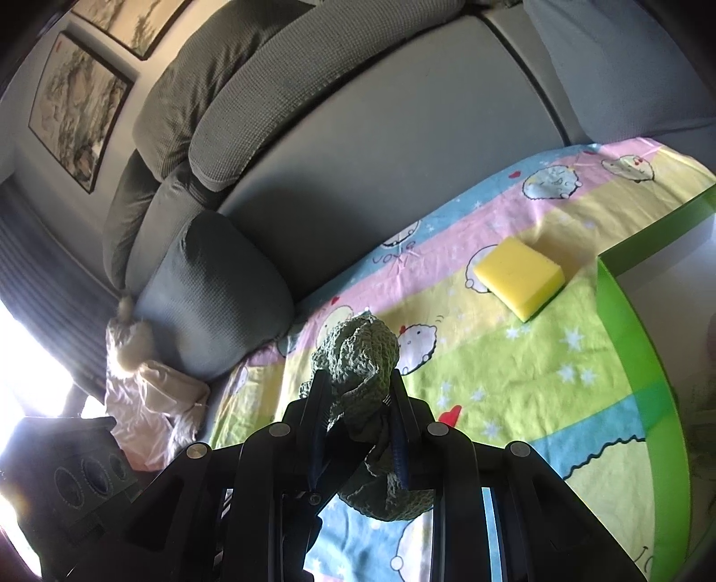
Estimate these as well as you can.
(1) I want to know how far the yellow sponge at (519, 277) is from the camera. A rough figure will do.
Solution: approximately 9in
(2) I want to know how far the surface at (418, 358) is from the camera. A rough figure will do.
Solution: approximately 12in
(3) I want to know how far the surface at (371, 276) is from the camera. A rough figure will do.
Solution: approximately 21in
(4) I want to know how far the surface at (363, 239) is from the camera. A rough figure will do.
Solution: approximately 24in
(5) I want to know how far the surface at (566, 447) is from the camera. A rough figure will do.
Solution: approximately 6in
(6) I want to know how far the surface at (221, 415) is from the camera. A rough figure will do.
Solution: approximately 21in
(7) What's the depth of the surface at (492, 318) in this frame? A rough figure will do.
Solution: approximately 11in
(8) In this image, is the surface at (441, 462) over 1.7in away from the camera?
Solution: yes
